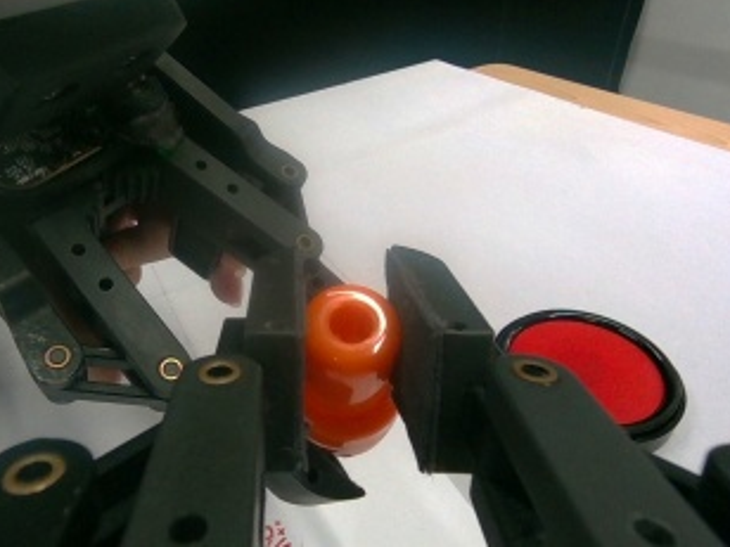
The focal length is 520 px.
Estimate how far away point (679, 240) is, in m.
0.290
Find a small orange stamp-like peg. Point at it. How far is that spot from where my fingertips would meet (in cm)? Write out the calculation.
Where the fingertips would meet: pixel (340, 292), depth ≈ 11.2 cm
Small orange stamp-like peg: pixel (354, 330), depth ≈ 9.0 cm
Forward = object depth - fingertip depth = 9.0 - 11.2 = -2.2 cm
Right of the fingertips ≈ 0.1 cm
Down from the fingertips ≈ 0.5 cm
Distance = √(forward² + right² + down²) = √((-2.2)² + 0.1² + 0.5²) = 2.3 cm
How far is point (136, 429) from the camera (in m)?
0.221
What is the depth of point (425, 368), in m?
0.075
